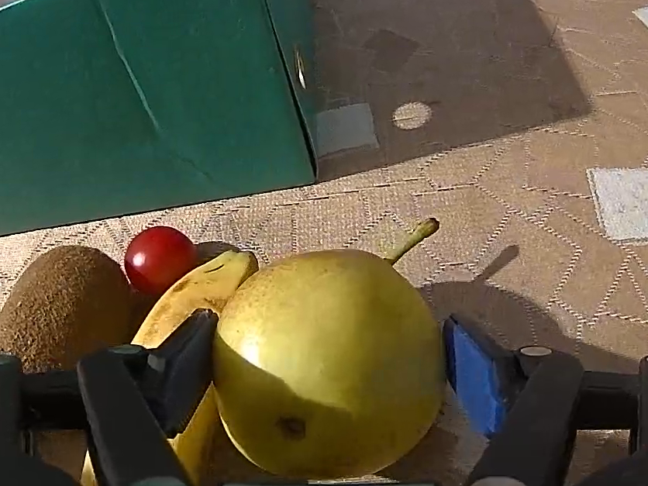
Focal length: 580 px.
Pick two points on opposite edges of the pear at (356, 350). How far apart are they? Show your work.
True size ≈ 5.0 cm
Edge pixels: (213, 359), (443, 346)
Apparent size = √((443 - 213)² + (359 - 346)²) = 230 px
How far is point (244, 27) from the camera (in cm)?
18.4
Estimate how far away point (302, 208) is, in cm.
23.3
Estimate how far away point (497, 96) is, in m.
0.258
